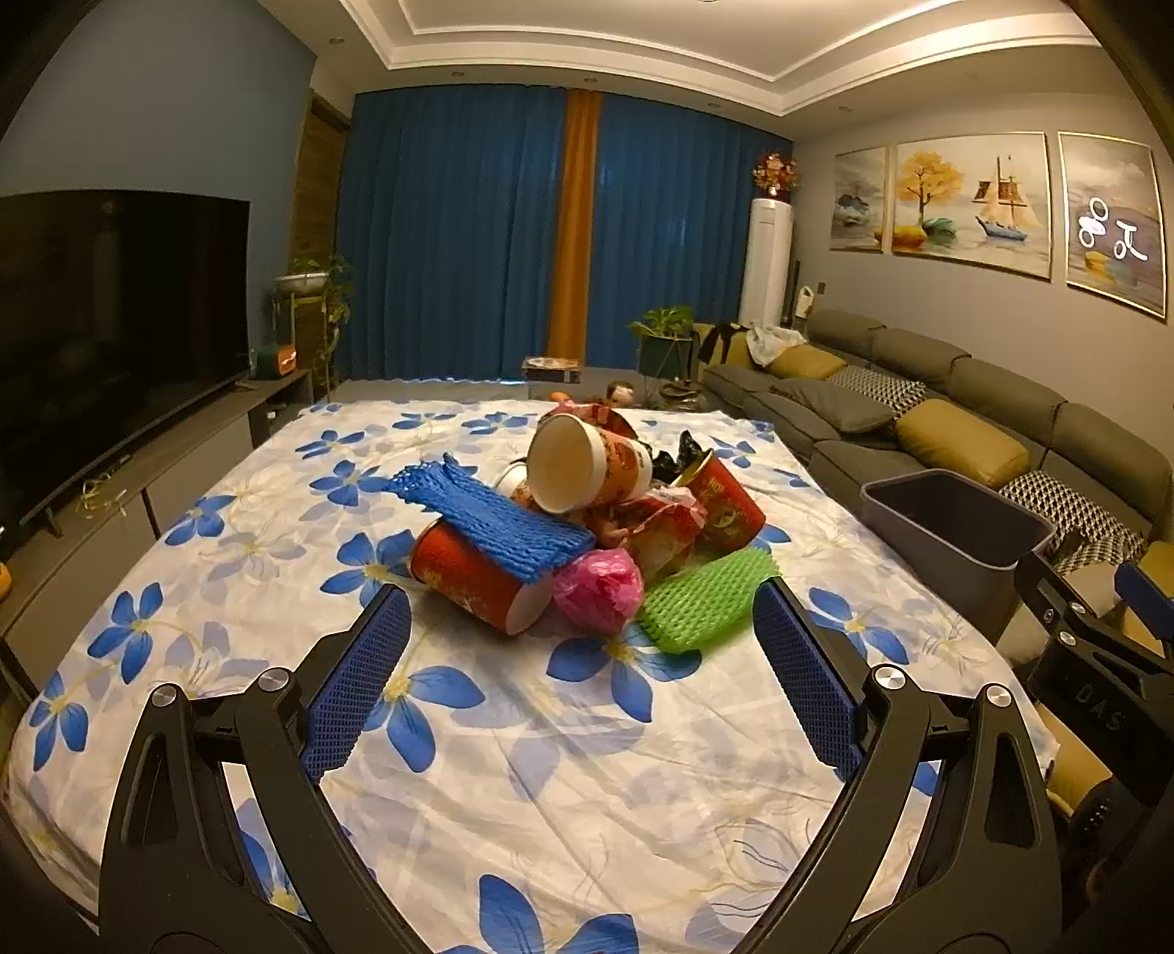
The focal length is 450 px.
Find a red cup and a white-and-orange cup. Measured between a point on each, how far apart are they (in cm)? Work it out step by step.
Red cup: pixel (442, 561), depth: about 28.0 cm
White-and-orange cup: pixel (580, 465), depth: about 30.7 cm
Difference across the image: about 11.1 cm
Depth difference = 30.7 - 28.0 = 2.7 cm
Distance = sqrt(difference across the image^2 + depth difference^2) = sqrt(11.1^2 + 2.7^2) = 11.4 cm
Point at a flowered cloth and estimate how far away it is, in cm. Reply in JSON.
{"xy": [556, 789], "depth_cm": 18.3}
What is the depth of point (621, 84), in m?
2.370
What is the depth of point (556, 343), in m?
3.274
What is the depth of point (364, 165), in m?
2.511
